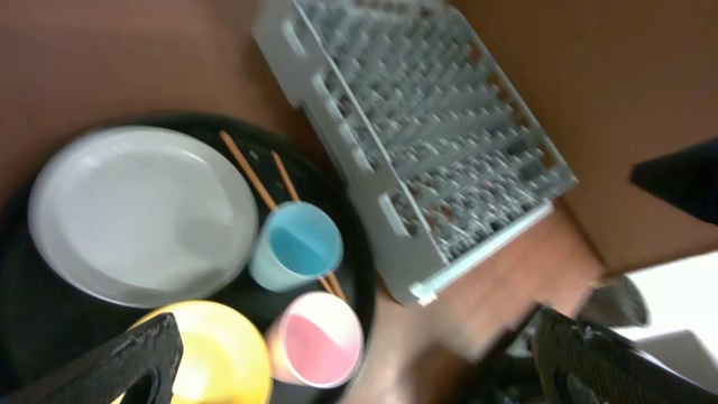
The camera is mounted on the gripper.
<question>How much do the fingers need to go left or right to get in line with the plate near [143, 208]?
a) left by 0.22 m
b) right by 0.22 m</question>
<answer>a)</answer>
<question>Is the round black tray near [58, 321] on the gripper's right or left side?
a) left
b) right</question>
<answer>a)</answer>
<question>fingers -> the pink cup: lateral, vertical, depth?
a) left by 0.04 m, up by 0.20 m, forward by 0.19 m
b) right by 0.04 m, down by 0.20 m, forward by 0.19 m
c) left by 0.04 m, down by 0.20 m, forward by 0.19 m
d) right by 0.04 m, up by 0.20 m, forward by 0.19 m</question>
<answer>c)</answer>
<question>How far ahead along the tool axis is the round black tray from the TCP?
a) 0.15 m
b) 0.07 m
c) 0.03 m</question>
<answer>a)</answer>
